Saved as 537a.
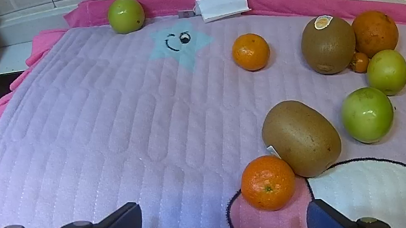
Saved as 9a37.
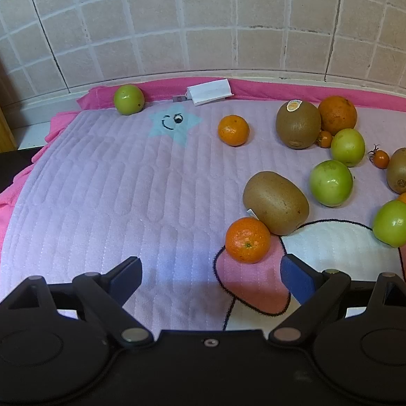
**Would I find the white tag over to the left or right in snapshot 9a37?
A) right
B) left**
A

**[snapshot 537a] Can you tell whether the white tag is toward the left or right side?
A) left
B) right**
B

